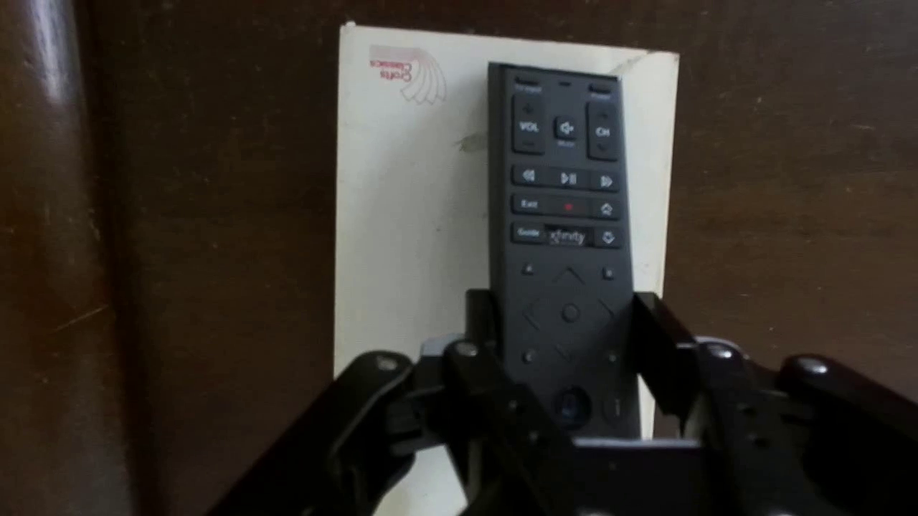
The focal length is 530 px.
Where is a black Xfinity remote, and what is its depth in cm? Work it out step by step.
Pixel: (563, 251)
Opposite edges: (488, 254), (629, 247)
Size in the image = √((629 − 488)² + (254 − 247)²) = 141 px
Physical size ≈ 4.5 cm
Depth = focal length × physical size ÷ size in the image = 530 × 4.5 ÷ 141 = 16.9 cm
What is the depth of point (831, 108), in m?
0.213
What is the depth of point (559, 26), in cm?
19.7
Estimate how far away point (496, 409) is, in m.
0.096
